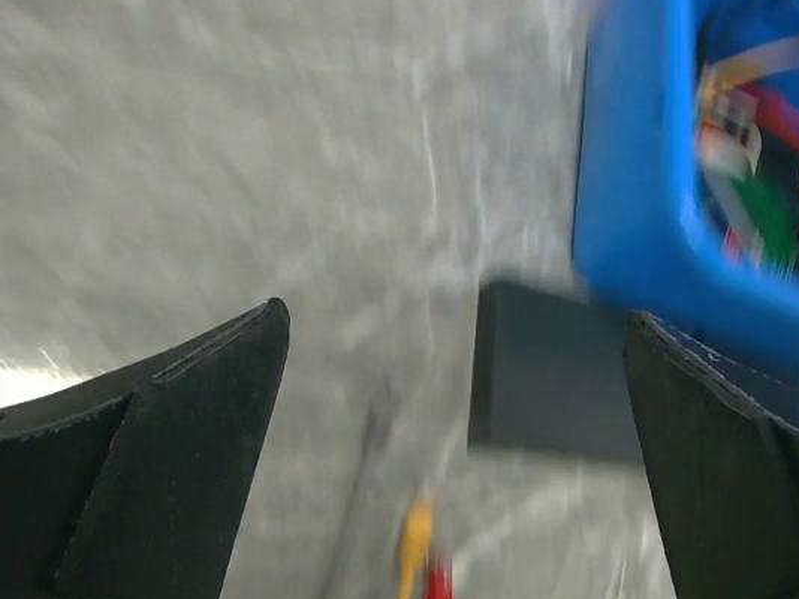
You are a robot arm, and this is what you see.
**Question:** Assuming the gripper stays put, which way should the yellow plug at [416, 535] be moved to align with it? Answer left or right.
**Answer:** right

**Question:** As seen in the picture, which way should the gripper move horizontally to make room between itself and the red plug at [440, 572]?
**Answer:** right

